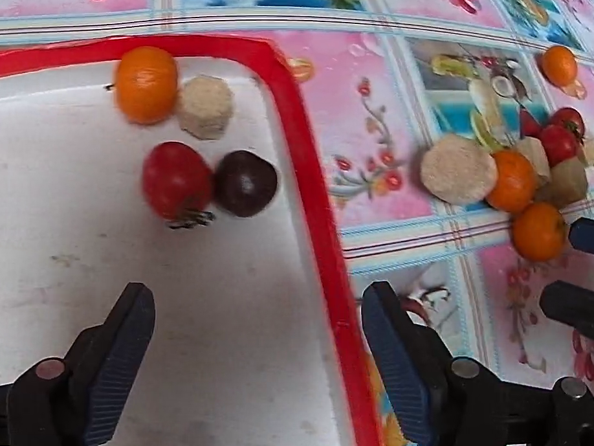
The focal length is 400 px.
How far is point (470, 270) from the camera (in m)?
0.192
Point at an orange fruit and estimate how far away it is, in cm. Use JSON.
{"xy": [145, 74], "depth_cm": 16.4}
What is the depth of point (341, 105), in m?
0.219
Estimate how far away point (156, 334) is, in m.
0.152
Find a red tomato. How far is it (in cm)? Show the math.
Pixel: (174, 177)
Edges: (177, 142), (177, 221)
Apparent size = 221 - 142 = 79 px
True size ~ 3.2 cm
Depth = focal length * true size / apparent size = 400 * 3.2 / 79 = 16.2 cm
